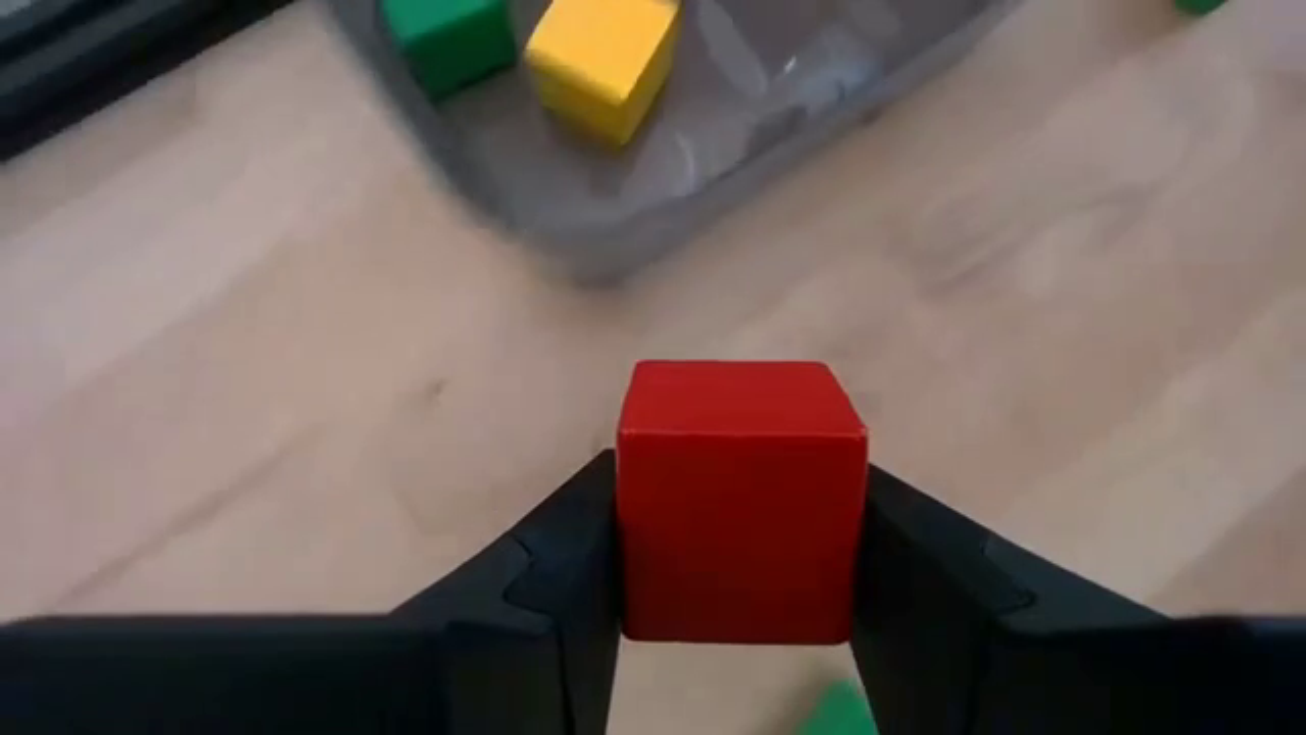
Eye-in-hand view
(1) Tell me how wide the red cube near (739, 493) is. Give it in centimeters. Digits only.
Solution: 2.9
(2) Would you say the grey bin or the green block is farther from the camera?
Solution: grey bin
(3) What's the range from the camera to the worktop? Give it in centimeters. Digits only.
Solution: 18.9
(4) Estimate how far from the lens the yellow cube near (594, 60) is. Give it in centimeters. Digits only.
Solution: 17.0
